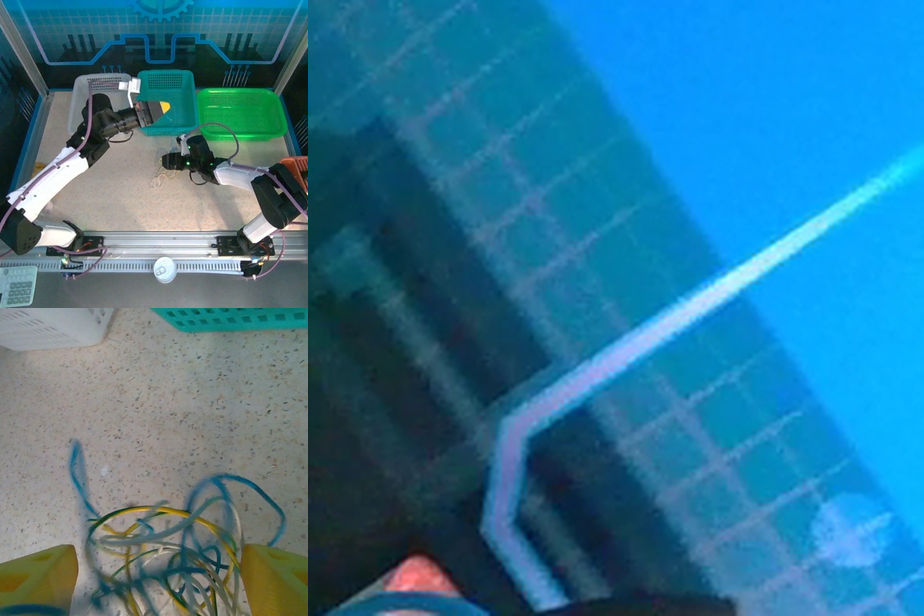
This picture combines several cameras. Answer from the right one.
The camera sees pixel (709, 586) at a depth of 70.7 cm.
The z-distance from the camera to pixel (891, 211) is 66.5 cm.
Pixel (349, 298) sits 71.0 cm from the camera.
Pixel (312, 32) lies at roughly 69.3 cm from the camera.
Measured in 3D, the distance from pixel (709, 586) to pixel (782, 277) is 18.3 cm.
Relative to the camera, pixel (782, 277) sits at a depth of 67.7 cm.
